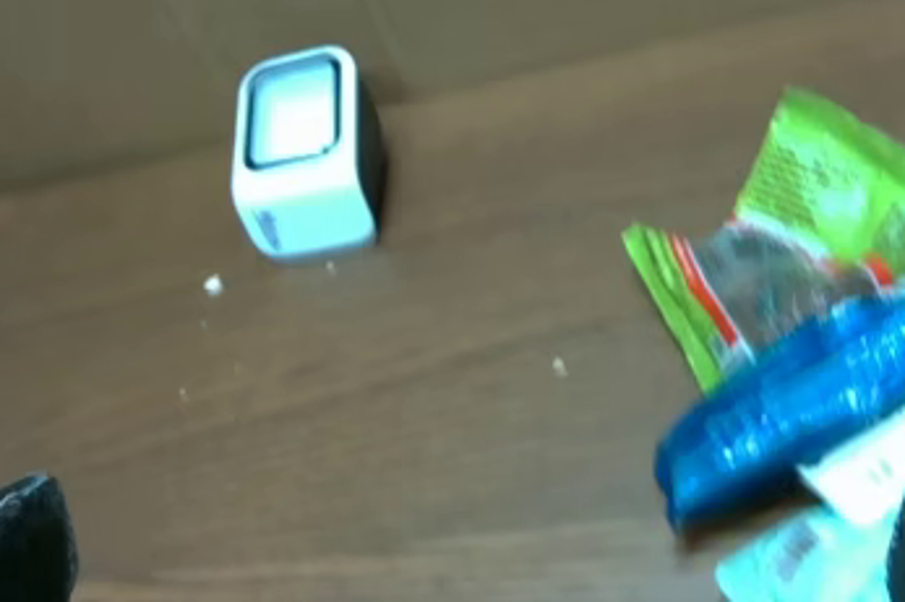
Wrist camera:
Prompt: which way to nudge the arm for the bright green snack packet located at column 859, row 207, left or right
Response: right

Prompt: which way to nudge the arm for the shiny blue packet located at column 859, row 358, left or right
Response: right

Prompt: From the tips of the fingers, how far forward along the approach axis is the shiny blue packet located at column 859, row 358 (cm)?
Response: 22.4

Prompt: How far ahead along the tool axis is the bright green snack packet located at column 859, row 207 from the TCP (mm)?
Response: 320

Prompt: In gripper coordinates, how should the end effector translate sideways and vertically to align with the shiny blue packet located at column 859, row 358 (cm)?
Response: right 15.8 and down 13.0

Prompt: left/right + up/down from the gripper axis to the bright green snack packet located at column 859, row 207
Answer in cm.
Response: right 19.1 and down 10.4

